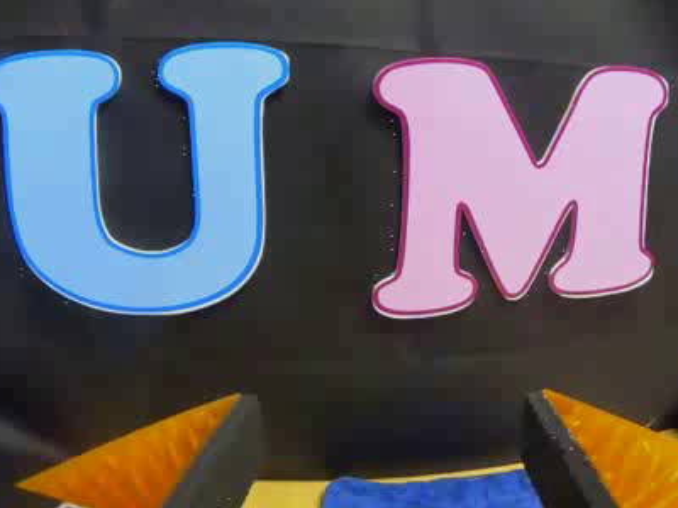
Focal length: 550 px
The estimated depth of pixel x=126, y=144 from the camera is 0.27 meters.
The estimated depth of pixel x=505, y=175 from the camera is 0.28 meters.
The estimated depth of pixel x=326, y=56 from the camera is 0.26 meters.
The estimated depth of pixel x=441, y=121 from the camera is 0.27 meters.
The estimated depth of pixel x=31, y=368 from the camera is 0.32 meters.
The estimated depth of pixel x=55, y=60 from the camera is 0.25 meters.
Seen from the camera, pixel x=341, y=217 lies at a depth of 0.29 meters.
